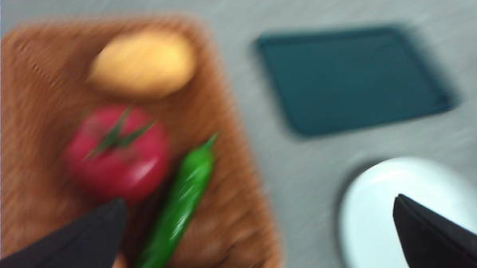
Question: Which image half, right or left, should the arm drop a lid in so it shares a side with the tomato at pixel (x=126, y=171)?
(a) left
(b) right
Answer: a

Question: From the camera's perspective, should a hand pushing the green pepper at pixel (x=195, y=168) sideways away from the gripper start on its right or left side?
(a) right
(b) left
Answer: a

